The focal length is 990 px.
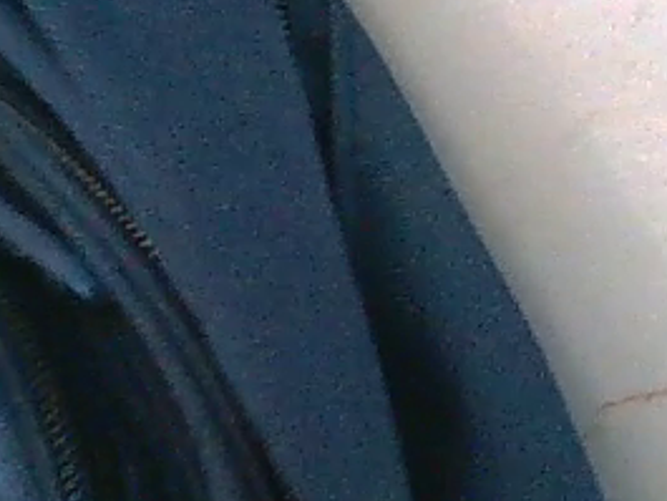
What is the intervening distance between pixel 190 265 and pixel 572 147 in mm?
54

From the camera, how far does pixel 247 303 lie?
106 millimetres

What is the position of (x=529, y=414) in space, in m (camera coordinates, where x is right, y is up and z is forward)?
(0.024, -0.020, 0.123)

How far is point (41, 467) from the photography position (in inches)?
4.56

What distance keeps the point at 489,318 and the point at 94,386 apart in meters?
0.051

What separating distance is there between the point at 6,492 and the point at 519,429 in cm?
6.4

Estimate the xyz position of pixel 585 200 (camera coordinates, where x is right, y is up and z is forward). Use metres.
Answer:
(0.032, 0.006, 0.129)

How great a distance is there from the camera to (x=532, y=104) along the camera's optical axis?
0.134 metres

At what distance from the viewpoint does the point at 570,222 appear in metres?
0.130

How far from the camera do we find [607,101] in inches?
5.02

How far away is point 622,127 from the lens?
126 millimetres

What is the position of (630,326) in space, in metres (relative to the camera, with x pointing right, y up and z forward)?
(0.037, -0.010, 0.125)

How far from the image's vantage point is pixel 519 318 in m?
0.128

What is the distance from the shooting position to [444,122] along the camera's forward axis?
0.143m

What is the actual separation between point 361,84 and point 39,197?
46 millimetres

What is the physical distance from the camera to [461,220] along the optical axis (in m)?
0.132
